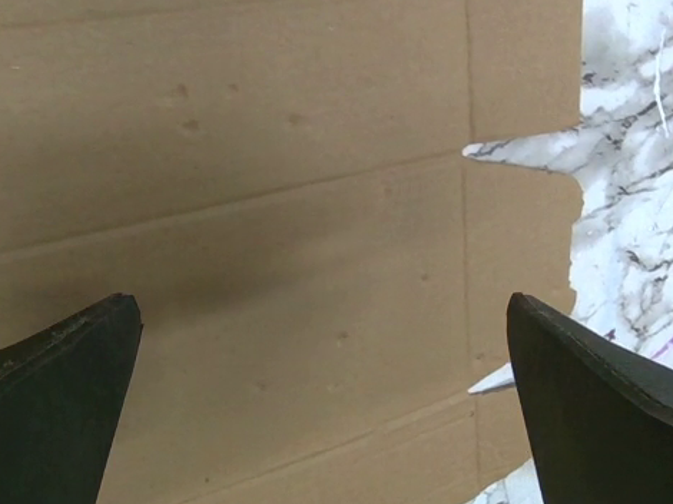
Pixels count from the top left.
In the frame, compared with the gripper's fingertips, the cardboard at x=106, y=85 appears higher.
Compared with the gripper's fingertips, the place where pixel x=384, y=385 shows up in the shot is lower.
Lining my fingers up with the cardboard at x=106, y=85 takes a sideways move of 5 cm to the left.
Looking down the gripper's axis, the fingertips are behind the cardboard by 4 cm.
